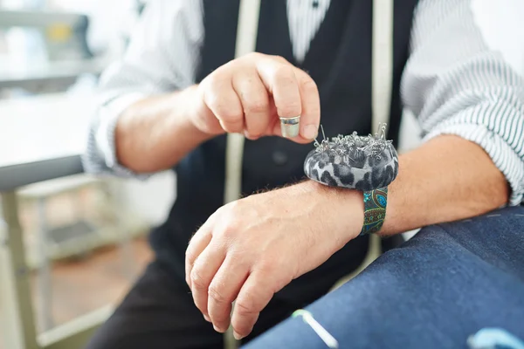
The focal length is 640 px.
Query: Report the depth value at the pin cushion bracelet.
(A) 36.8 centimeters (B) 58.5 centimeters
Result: B
